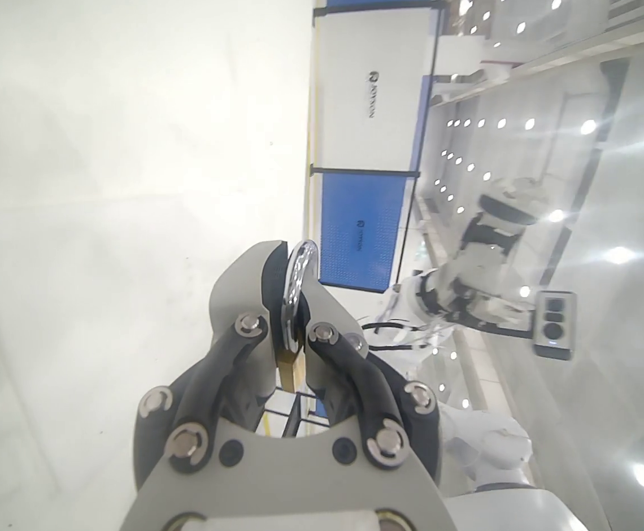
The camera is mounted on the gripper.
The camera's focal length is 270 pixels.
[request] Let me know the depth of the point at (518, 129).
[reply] 511.7 centimeters
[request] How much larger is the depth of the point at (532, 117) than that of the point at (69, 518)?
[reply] 452.8 centimeters
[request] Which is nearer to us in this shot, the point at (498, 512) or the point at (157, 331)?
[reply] the point at (157, 331)
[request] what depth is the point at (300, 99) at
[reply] 54.0 centimeters
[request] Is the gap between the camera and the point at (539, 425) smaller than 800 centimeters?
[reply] yes
